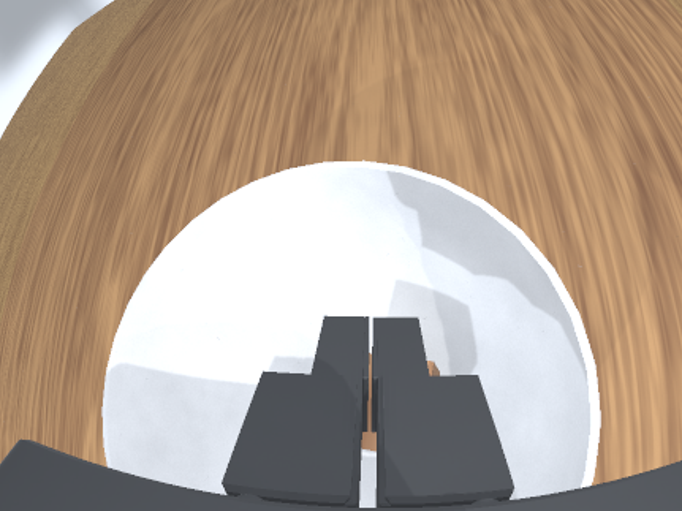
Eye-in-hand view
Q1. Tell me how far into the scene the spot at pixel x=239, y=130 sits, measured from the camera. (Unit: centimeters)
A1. 28.6 cm or so.

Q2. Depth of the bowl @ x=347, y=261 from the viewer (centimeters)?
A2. It's about 18.0 cm away.

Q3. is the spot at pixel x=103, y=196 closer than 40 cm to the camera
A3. Yes

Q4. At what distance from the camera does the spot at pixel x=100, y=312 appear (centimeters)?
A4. Approximately 25.9 cm.

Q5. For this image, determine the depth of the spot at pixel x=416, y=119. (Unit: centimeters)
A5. The spot at pixel x=416, y=119 sits about 23.6 cm away.

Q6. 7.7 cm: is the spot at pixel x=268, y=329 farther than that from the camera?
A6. Yes

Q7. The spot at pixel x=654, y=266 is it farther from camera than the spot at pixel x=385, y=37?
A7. No

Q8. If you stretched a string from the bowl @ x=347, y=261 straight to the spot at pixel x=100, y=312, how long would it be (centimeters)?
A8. Straight line: 21.2 cm.

